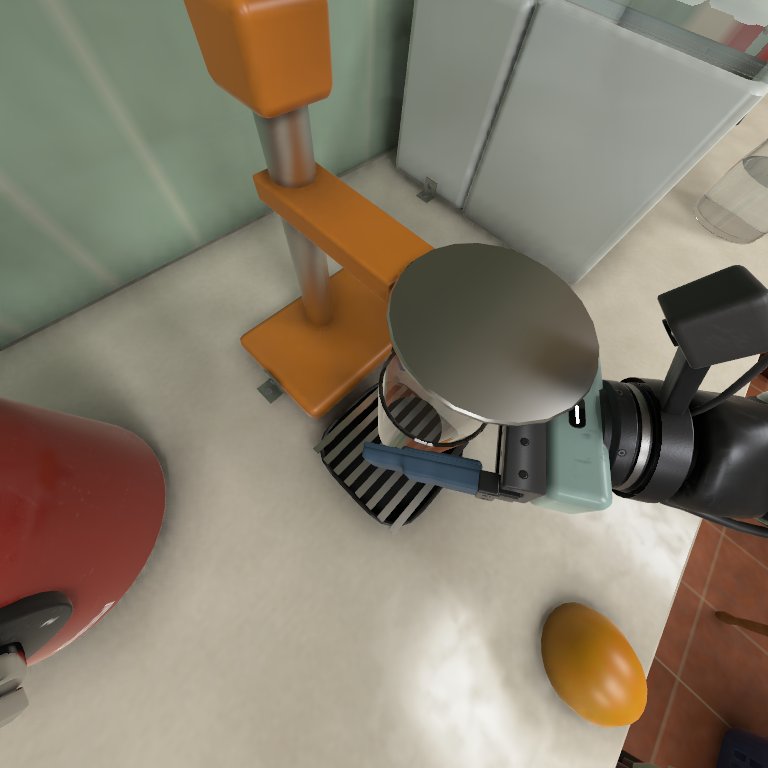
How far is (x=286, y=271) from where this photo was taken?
0.347 m

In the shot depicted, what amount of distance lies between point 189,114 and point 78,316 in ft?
0.781

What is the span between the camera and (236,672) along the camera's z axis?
0.196m

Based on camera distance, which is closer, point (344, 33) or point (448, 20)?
point (448, 20)

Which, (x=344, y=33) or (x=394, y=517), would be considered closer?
(x=394, y=517)

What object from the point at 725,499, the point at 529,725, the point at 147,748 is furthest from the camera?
the point at 529,725

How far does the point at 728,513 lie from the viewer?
0.424 ft

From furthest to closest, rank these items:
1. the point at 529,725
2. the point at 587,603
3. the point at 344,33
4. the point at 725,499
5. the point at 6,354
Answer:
the point at 344,33, the point at 6,354, the point at 587,603, the point at 529,725, the point at 725,499

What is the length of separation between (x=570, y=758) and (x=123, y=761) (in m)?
0.302

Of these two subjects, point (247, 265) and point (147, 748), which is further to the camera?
point (247, 265)

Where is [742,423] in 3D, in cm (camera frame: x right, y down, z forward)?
(16.0, 1.8, 12.1)

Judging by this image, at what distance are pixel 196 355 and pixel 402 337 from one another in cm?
26.8

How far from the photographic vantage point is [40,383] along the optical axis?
0.264 m

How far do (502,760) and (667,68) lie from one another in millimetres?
535

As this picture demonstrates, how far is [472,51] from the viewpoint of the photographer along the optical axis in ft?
0.952

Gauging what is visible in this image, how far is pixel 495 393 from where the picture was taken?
0.115 metres

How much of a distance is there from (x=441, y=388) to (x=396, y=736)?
0.844 ft

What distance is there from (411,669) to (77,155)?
0.495m

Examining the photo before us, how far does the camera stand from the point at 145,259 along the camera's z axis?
31.6cm

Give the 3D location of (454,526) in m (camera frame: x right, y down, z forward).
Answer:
(0.064, 0.129, 0.247)

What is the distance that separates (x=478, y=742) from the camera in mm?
193

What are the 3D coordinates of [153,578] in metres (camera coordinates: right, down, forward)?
(-0.180, 0.152, 0.213)

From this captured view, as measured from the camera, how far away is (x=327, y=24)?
0.376 feet
